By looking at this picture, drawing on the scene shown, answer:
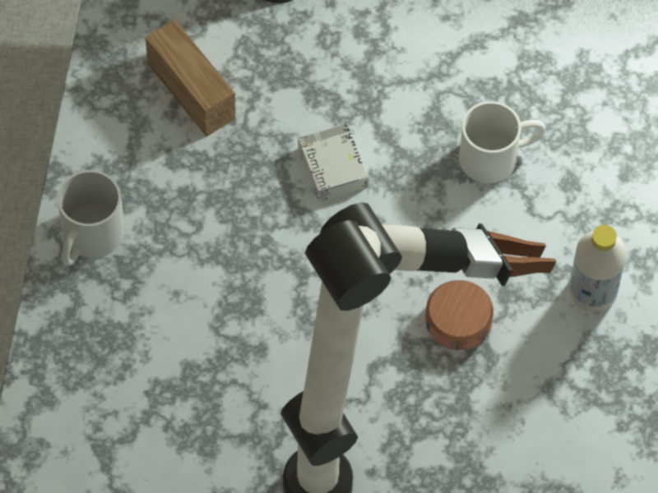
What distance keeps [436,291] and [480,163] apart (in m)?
0.185

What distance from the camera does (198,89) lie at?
12.585ft

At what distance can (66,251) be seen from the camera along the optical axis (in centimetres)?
373.0

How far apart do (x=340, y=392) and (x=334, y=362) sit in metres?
0.084

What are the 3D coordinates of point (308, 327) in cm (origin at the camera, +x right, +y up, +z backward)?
(-2.5, -10.2, -376.3)

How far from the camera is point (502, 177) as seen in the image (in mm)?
3852

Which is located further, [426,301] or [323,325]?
[426,301]

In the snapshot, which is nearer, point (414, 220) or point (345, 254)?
point (345, 254)

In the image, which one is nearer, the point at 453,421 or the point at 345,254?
the point at 345,254

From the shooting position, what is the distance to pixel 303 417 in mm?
3449

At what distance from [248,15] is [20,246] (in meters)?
0.773

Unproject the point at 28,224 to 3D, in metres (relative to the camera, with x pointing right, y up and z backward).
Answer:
(-0.463, 0.034, -4.592)

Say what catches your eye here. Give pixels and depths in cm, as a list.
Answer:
- mug [493, 140]: 388.2 cm

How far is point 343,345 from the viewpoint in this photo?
3.263 m

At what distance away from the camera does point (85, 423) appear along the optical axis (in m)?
3.700

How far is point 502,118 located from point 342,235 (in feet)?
2.478

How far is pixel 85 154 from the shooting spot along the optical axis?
3.871 m

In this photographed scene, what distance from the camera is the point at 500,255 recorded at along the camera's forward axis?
3377 mm
